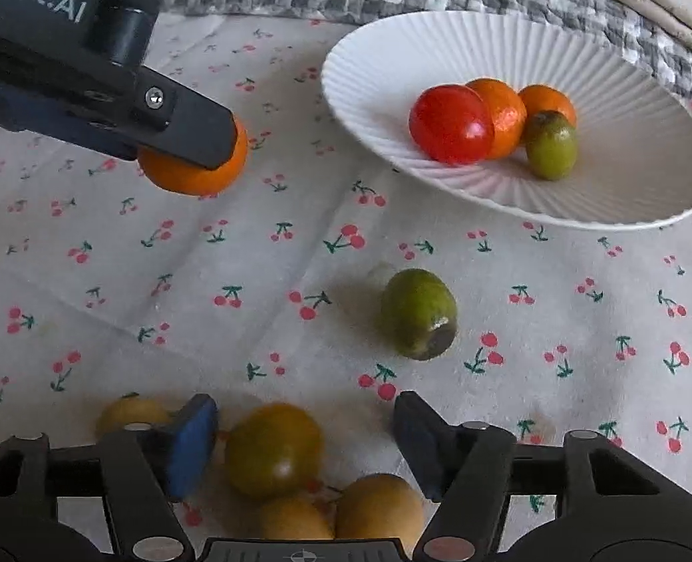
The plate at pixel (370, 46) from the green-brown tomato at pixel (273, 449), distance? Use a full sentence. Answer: Measured in 3D, the distance from the plate at pixel (370, 46) to the green-brown tomato at pixel (273, 449) is 22.9 centimeters.
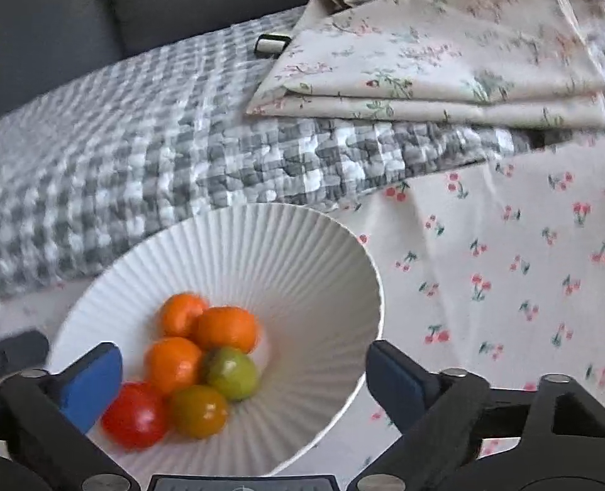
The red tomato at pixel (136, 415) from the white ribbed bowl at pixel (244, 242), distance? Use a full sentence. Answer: Measured in 3D, the distance from the red tomato at pixel (136, 415) to the white ribbed bowl at pixel (244, 242) is 14.3 centimeters.
